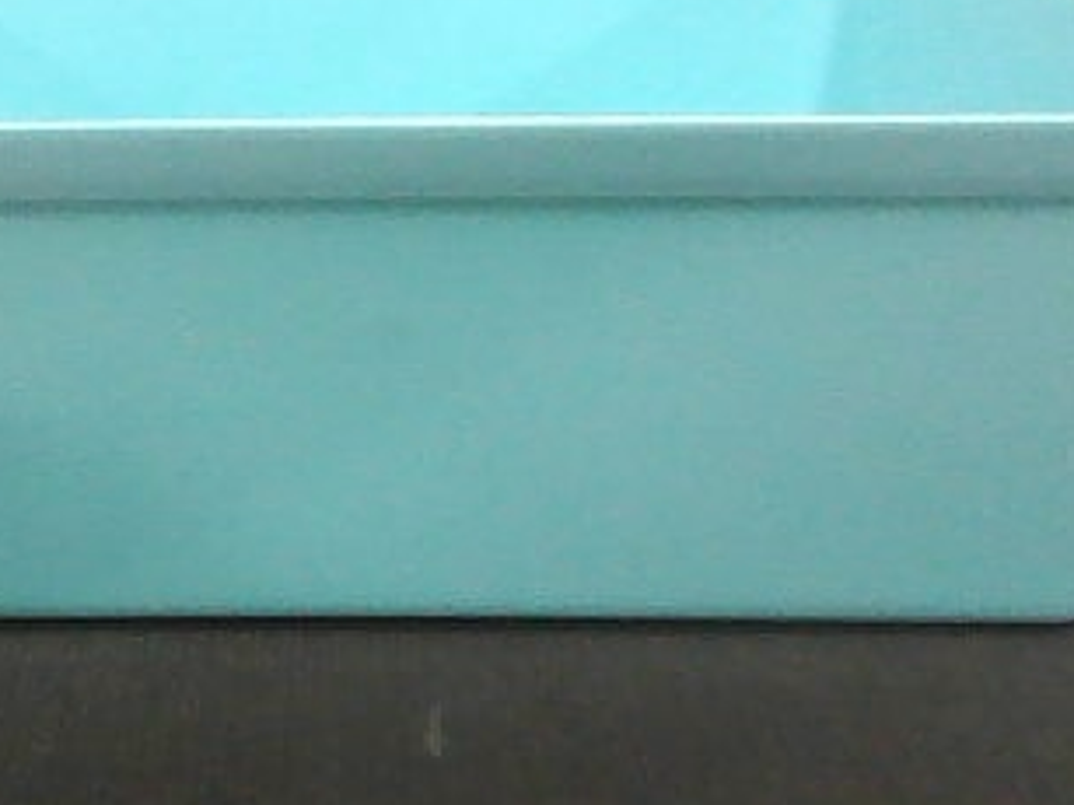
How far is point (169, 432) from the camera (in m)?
0.304
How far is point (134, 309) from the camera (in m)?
0.294
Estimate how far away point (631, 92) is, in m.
0.507
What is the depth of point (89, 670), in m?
0.313
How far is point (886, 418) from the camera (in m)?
0.299
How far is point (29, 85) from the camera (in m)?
0.510
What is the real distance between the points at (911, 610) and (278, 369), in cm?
12.5
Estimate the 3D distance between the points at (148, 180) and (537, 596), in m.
0.106
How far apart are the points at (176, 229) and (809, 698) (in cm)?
13.8
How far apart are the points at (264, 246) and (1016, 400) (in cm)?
13.2
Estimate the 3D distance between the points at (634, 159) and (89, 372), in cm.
9.9
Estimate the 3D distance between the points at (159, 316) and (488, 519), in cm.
7.0
